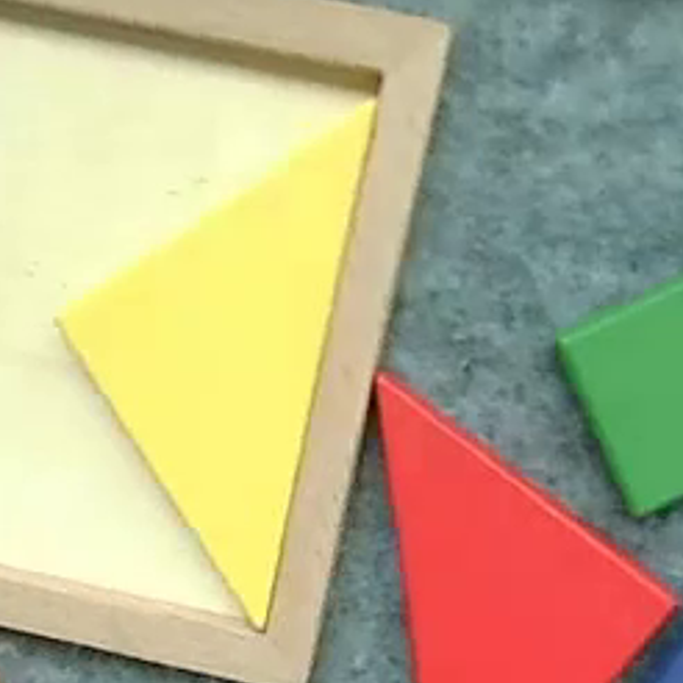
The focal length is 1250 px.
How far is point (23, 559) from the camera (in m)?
0.239
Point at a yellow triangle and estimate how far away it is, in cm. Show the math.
Pixel: (201, 340)
Endpoints: (67, 311), (316, 365)
Apparent size = sqrt((316 - 67)^2 + (365 - 311)^2) = 255 px
True size ≈ 4.6 cm
Distance from the camera = focal length * true size / apparent size = 1250 * 4.6 / 255 = 22.5 cm
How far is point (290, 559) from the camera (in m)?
0.227
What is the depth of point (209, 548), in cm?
22.8
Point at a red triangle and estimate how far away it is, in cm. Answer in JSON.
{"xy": [528, 609], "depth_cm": 22.4}
